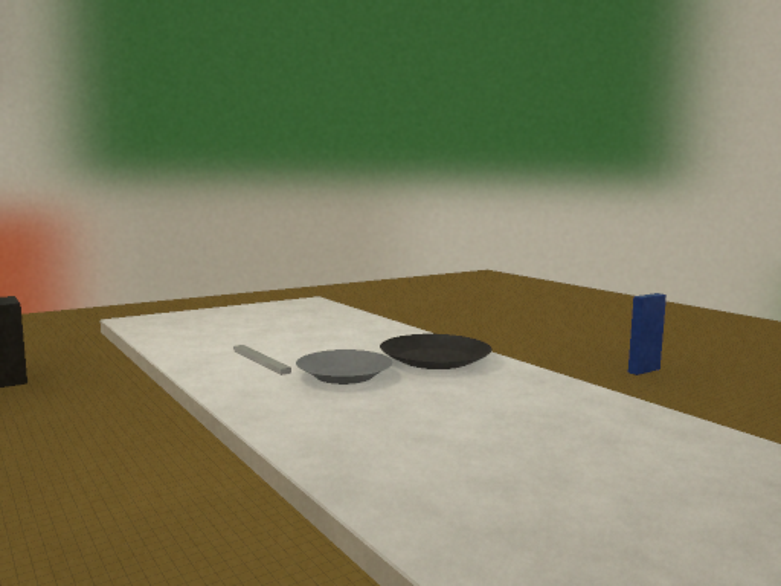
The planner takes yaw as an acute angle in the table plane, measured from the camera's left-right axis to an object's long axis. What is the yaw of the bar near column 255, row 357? 53°
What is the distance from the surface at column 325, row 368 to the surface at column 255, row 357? 5.0 inches
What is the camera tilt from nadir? 80°
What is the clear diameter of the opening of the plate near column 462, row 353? 7.4 inches
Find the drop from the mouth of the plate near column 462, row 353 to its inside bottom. 0.8 inches
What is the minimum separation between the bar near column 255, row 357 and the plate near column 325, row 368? 0.6 inches
